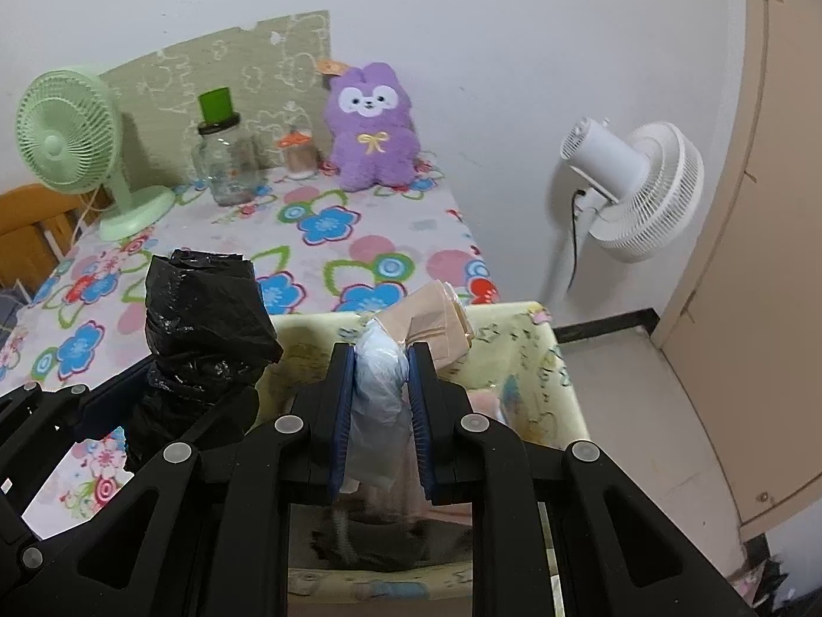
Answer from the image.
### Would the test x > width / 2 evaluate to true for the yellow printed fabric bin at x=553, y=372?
Yes.

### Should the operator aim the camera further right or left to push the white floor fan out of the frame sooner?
Left.

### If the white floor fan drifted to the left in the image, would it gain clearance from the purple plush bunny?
No.

